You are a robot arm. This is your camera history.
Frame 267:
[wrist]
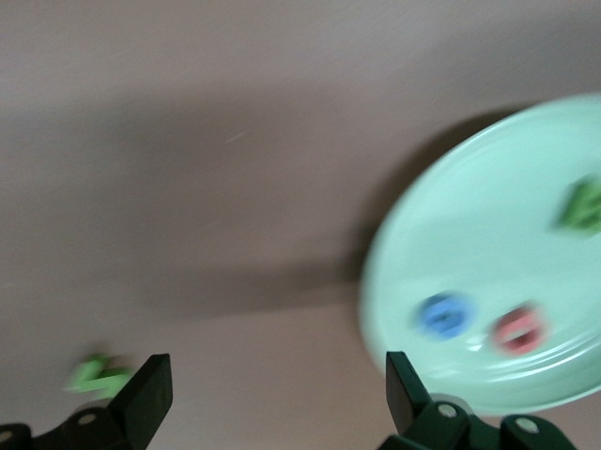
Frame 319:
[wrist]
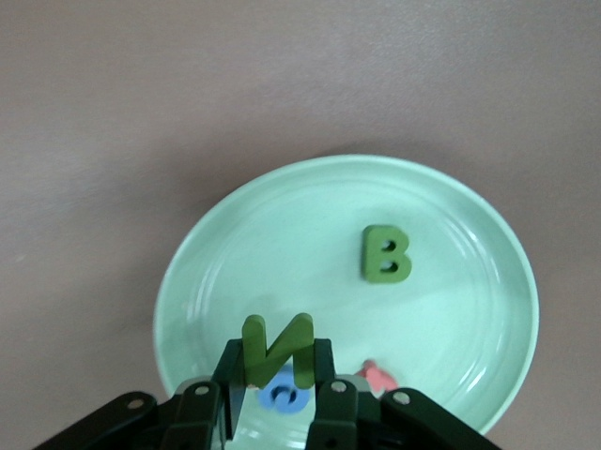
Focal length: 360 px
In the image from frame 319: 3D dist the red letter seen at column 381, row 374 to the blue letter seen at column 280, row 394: 6 cm
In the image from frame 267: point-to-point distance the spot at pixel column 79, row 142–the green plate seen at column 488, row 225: 23 cm
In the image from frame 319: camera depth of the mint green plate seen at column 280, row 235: 19 cm
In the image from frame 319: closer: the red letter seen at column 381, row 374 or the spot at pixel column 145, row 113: The spot at pixel column 145, row 113
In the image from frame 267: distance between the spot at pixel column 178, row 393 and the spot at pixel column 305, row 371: 9 cm
